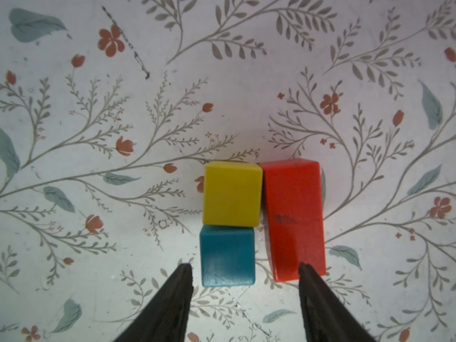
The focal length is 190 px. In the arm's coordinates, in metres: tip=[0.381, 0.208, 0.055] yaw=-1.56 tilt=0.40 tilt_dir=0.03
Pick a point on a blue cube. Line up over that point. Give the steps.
Blue cube: at (227, 244)
Where the gripper would land: (243, 266)
Offset right in the image: about -0.008 m
Offset up in the image: about 0.011 m
Image right, in the arm's axes = (cos(yaw), sin(yaw)) = (cos(-1.56), sin(-1.56)) = (0.011, -1.000)
Image up, in the arm's axes = (-sin(yaw), cos(yaw)) = (1.000, 0.011)
Move = offset right * image right + offset up * image up = -0.008 * (0.011, -1.000) + 0.011 * (1.000, 0.011) = (0.011, 0.008) m
New position = tip + move = (0.381, 0.208) + (0.011, 0.008) = (0.392, 0.216) m
Length of the move = sqrt(0.011^2 + 0.008^2) = 0.014 m
Lined up before moving (within 0.02 m)? 0.014 < 0.02, so yes
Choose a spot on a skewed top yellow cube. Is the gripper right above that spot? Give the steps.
Skewed top yellow cube: at (233, 181)
Where the gripper would land: (243, 266)
Offset right in the image: about -0.005 m
Offset up in the image: about 0.043 m
Image right, in the arm's axes = (cos(yaw), sin(yaw)) = (cos(-1.56), sin(-1.56)) = (0.011, -1.000)
Image up, in the arm's axes = (-sin(yaw), cos(yaw)) = (1.000, 0.011)
Move = offset right * image right + offset up * image up = -0.005 * (0.011, -1.000) + 0.043 * (1.000, 0.011) = (0.043, 0.005) m
New position = tip + move = (0.381, 0.208) + (0.043, 0.005) = (0.424, 0.213) m
Length of the move = sqrt(0.043^2 + 0.005^2) = 0.043 m
Lined up (within 0.02 m)? 0.043 >= 0.02, so no
